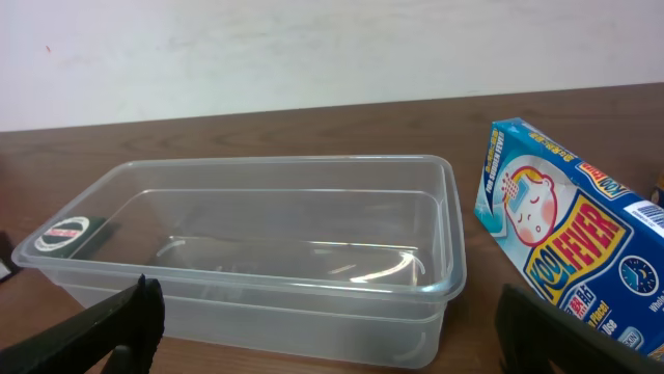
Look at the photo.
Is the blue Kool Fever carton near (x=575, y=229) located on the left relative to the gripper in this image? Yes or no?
No
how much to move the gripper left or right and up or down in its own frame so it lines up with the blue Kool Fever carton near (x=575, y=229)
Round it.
Shift 16 cm right and 4 cm down.
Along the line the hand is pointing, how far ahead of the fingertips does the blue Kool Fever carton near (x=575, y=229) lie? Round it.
Around 12 cm to go.
